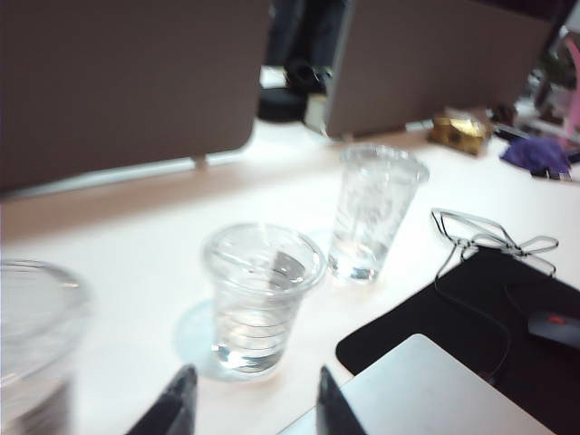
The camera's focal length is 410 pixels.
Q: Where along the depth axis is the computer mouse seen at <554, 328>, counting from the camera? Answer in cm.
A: 44
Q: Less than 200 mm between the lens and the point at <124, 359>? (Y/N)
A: N
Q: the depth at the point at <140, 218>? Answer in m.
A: 0.53
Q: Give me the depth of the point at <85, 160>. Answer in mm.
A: 550
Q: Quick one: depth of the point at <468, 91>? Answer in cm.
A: 117
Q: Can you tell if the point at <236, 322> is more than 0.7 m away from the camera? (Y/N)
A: N
